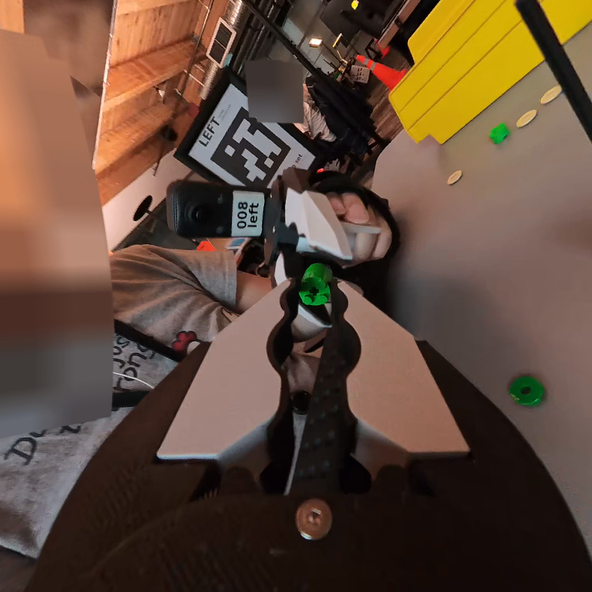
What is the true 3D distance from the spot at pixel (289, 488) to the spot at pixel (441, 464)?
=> approximately 22.6 cm
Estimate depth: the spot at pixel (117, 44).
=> approximately 447.6 cm
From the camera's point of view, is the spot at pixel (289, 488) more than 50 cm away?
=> no
